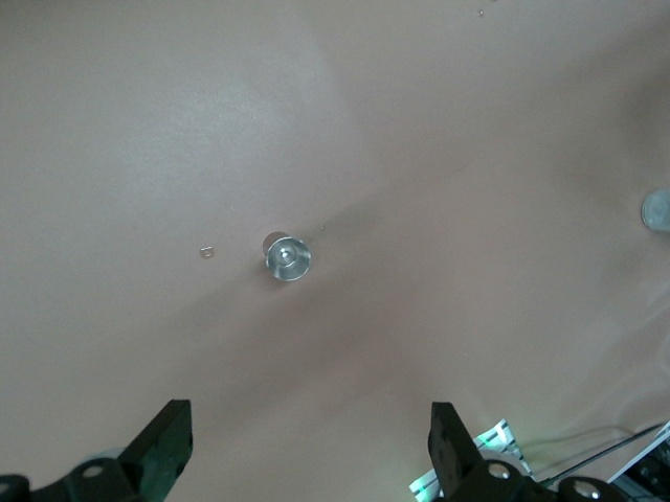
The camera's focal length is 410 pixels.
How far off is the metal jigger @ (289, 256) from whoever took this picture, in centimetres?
44.6
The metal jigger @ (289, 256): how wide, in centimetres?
4.8
